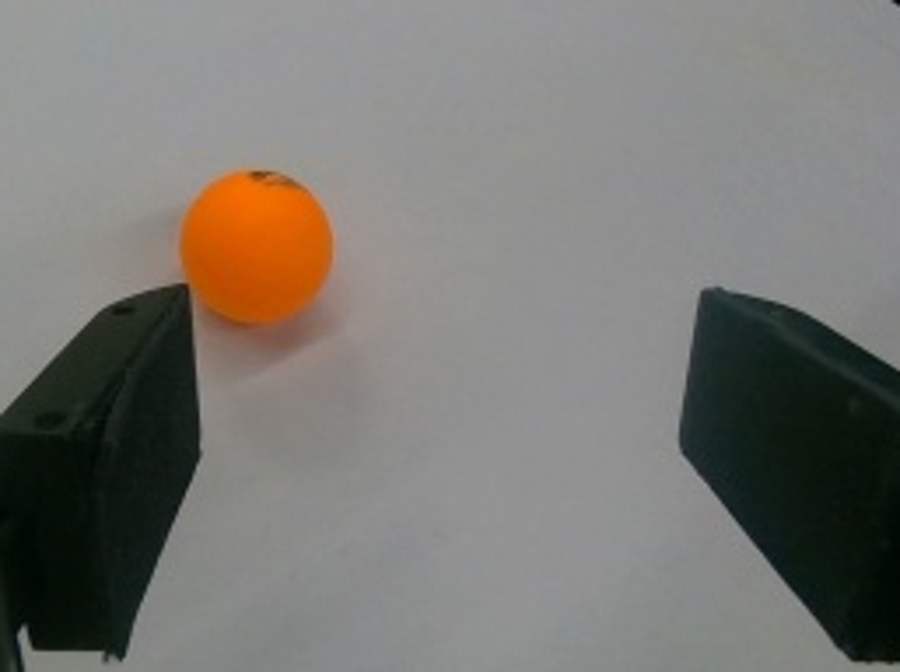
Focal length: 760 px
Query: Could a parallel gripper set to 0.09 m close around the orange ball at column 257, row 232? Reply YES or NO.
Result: YES
